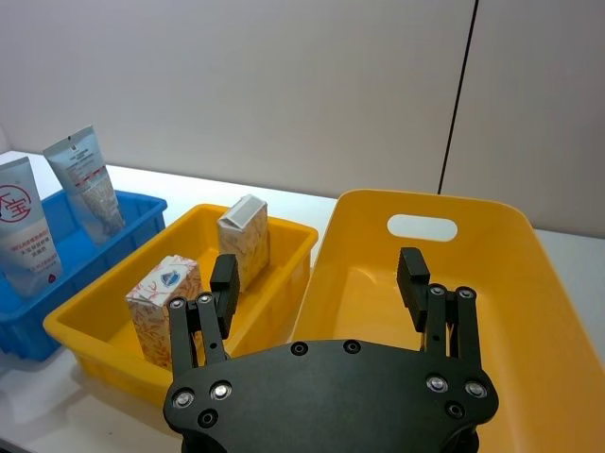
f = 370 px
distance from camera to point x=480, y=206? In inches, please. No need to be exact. 16
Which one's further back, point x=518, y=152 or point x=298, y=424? point x=518, y=152
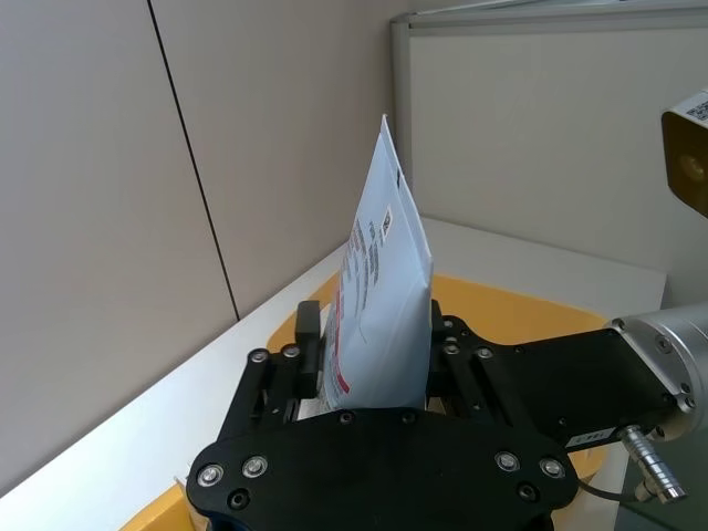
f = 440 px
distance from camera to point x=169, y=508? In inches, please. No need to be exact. 13
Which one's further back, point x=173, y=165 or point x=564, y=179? point x=564, y=179
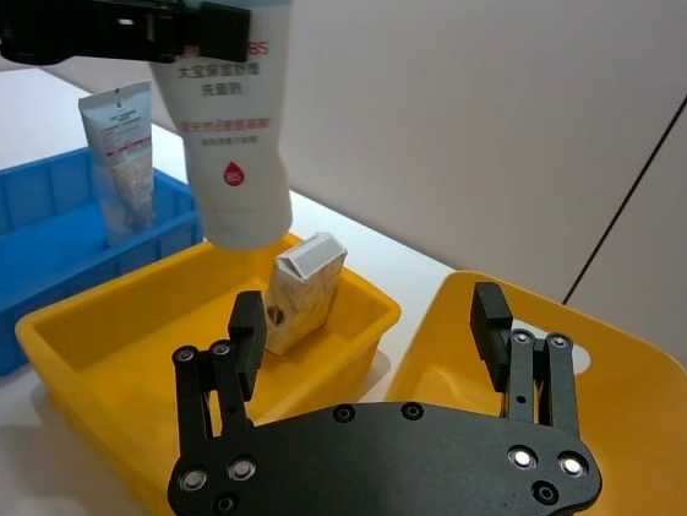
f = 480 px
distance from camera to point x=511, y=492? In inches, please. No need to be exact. 4
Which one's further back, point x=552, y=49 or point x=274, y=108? point x=552, y=49
